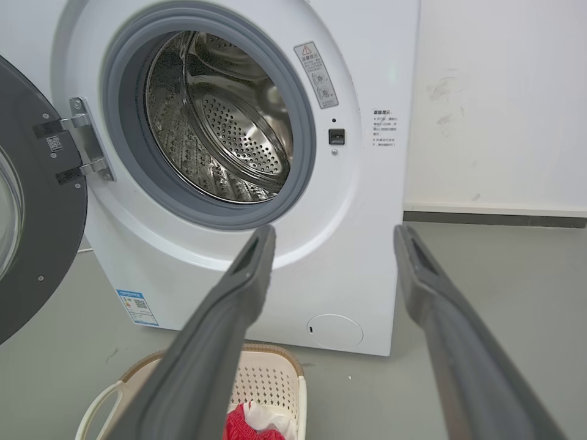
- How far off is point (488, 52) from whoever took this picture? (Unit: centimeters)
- Approximately 76 cm
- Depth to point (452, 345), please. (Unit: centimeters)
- Approximately 7 cm
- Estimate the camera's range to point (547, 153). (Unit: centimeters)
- Approximately 84 cm
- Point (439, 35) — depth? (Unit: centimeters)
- Approximately 78 cm
